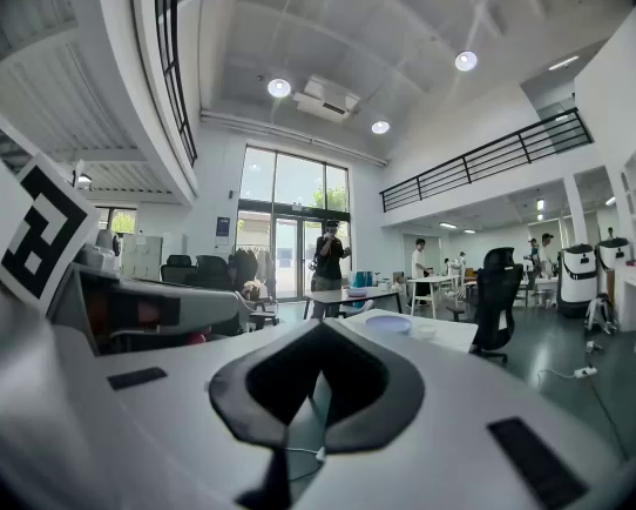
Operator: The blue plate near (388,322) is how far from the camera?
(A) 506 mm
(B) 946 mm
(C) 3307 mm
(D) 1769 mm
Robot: B
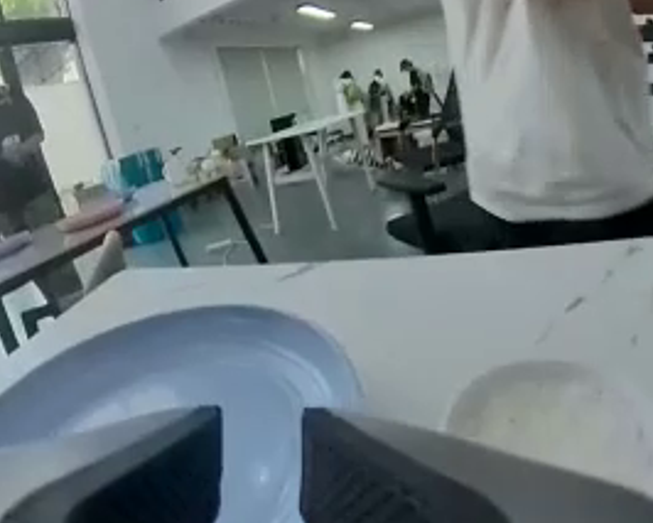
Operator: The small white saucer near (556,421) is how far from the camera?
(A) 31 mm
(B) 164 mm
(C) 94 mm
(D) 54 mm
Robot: B
